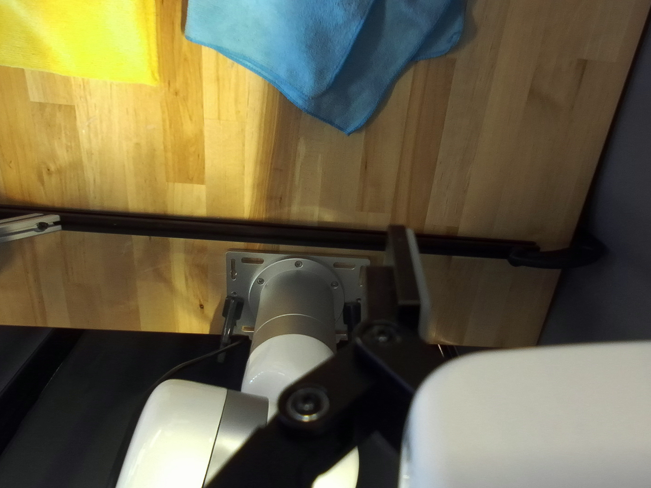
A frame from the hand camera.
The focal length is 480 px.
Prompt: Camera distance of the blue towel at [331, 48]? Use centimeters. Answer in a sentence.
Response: Relative to the camera, the blue towel at [331, 48] sits at a depth of 49.5 cm.

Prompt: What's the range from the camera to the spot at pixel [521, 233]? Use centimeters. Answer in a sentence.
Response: The camera's distance to the spot at pixel [521, 233] comes out to 61.8 cm.

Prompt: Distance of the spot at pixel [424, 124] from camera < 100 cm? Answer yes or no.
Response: yes

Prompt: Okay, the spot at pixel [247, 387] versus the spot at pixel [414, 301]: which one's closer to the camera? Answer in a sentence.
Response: Looking at the spot at pixel [247, 387] and the spot at pixel [414, 301], the camera sits closer to the spot at pixel [414, 301].

